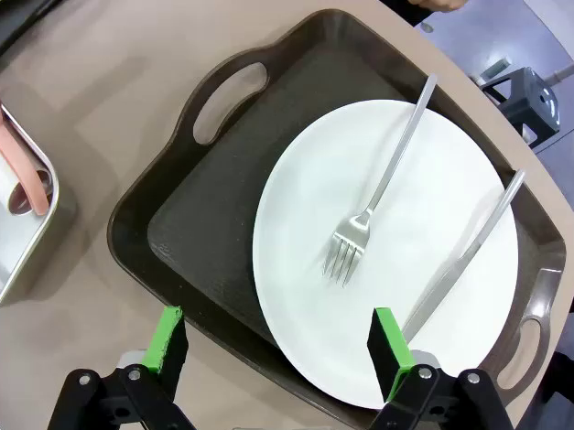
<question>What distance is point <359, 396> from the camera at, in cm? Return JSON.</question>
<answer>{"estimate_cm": 23.1}</answer>
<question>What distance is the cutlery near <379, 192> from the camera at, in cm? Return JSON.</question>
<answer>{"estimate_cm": 26.2}</answer>
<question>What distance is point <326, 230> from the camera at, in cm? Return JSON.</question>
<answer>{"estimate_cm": 25.4}</answer>
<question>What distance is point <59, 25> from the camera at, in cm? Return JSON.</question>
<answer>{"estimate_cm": 23.8}</answer>
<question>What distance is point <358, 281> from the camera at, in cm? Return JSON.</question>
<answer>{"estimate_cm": 25.5}</answer>
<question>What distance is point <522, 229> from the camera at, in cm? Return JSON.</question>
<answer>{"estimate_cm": 30.6}</answer>
